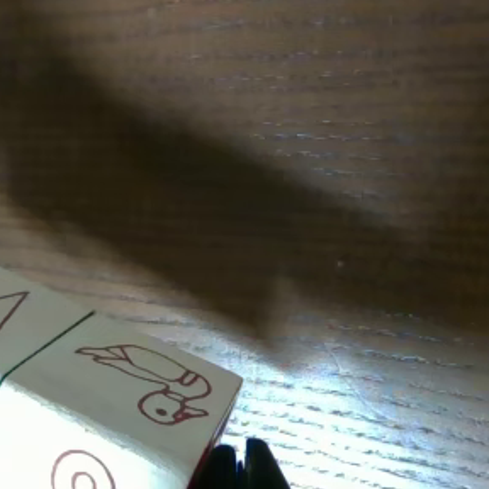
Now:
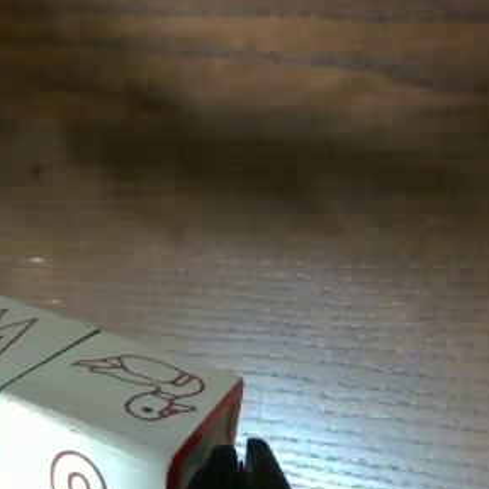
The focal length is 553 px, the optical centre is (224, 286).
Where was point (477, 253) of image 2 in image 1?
out of view
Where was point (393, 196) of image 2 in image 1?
[450, 28]
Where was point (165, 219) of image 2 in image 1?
[120, 76]
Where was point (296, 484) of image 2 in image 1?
[287, 446]
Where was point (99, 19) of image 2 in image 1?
out of view
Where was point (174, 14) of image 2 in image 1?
out of view
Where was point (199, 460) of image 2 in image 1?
on the gripper
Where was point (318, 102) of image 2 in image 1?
out of view
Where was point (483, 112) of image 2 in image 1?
out of view
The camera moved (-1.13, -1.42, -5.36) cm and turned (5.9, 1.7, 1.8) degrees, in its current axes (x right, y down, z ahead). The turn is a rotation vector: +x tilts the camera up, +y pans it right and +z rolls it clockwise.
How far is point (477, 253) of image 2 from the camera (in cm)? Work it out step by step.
In image 1: out of view, so can't triangulate
Estimated depth ≈ 16.4 cm
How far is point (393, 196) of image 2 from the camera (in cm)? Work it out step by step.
In image 1: (450, 28)
Lens distortion: small
Without the rotation = (450, 28) rotated by (-5.9, -1.7, -1.8) degrees = (415, 91)
Disparity in y = 91 − 196 = -105 px
Pixels from centre = 91 − 286 = -195 px
Depth = (focal length × move down − pixels from centre × move ahead) / disparity = (553 × (-1.42) − (-195) × (-5.36)) / (-105) = (-785.26 − 1045.2) / (-105) = -1830.46 / (-105) = 17.4 cm
